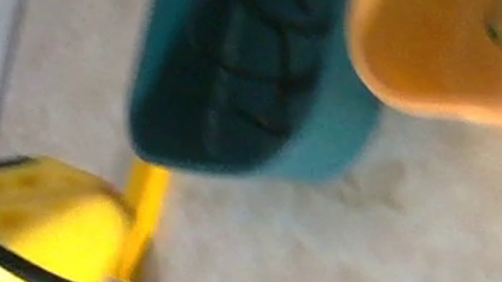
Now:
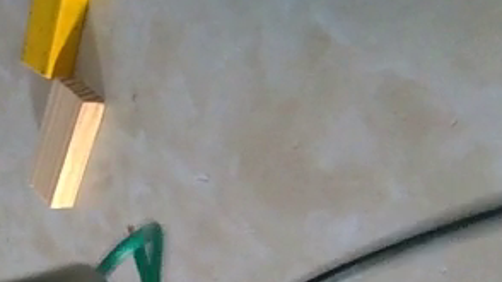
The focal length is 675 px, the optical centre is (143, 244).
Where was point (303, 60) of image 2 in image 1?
[290, 258]
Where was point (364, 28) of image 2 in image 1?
[323, 238]
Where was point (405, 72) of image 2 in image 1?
[347, 260]
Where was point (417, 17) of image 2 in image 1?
[351, 230]
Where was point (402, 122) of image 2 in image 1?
out of view
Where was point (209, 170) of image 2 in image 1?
out of view
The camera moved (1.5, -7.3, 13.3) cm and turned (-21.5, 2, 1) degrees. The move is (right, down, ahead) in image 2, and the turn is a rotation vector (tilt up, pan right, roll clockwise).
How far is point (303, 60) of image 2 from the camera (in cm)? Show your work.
In image 1: (290, 258)
Lens distortion: small
With the camera's turn undone = (290, 258) rotated by (21.5, -2, -1) degrees = (272, -8)
Parallax in y = -8 - 60 = -68 px
Pixels from centre = -8 - 244 = -252 px
Depth = (focal length × move down - pixels from centre × move ahead) / parallax = (675 × (-7.3) - (-252) × 13.3) / (-68) = (-4927.5 - (-3351.6)) / (-68) = -1575.9 / (-68) = 23.2 cm
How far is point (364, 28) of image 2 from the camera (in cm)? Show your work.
In image 1: (323, 238)
Lens distortion: small
With the camera's turn undone = (323, 238) rotated by (21.5, -2, -1) degrees = (308, -31)
Parallax in y = -31 - 28 = -59 px
Pixels from centre = -31 - 244 = -275 px
Depth = (focal length × move down - pixels from centre × move ahead) / parallax = (675 × (-7.3) - (-275) × 13.3) / (-59) = (-4927.5 - (-3657.5)) / (-59) = -1270 / (-59) = 21.5 cm
